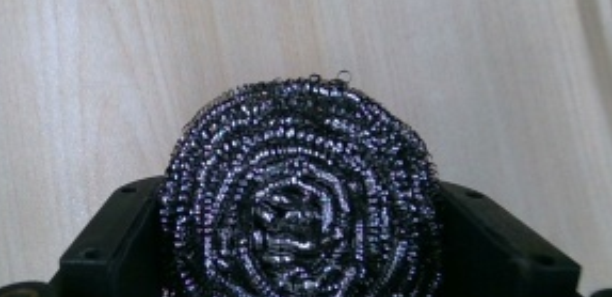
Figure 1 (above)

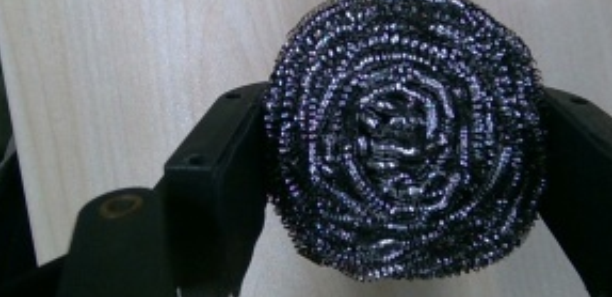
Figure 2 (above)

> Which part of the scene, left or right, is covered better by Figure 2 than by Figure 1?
Left
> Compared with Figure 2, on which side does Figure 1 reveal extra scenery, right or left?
Right
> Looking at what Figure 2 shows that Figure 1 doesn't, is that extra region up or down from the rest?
Down
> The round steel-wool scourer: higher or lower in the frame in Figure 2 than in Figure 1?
Higher
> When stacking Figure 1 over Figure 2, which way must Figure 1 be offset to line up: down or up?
Up
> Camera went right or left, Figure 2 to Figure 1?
Right
